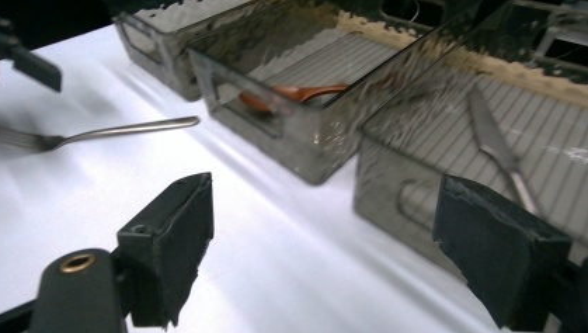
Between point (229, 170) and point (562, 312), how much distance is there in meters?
0.227

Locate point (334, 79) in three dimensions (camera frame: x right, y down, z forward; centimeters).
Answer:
(4.6, -9.9, 34.7)

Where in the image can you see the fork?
(122, 129)

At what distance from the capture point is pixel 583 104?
0.963ft

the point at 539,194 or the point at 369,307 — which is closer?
the point at 369,307

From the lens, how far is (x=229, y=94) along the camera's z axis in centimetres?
25.4

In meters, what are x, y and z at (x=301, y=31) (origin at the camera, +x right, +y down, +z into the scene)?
(0.008, -0.157, 0.354)

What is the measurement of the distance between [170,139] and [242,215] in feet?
0.394

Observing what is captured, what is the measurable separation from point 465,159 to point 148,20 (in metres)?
0.410

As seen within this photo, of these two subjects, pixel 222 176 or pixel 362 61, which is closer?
pixel 222 176

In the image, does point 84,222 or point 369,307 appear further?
point 84,222

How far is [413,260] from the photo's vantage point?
0.641 ft

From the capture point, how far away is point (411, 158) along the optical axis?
6.20 inches

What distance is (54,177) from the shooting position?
0.266 metres

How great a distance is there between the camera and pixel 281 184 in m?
0.245

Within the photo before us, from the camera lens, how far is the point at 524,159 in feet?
0.828

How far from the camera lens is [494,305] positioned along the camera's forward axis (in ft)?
0.241

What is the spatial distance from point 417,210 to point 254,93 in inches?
5.26
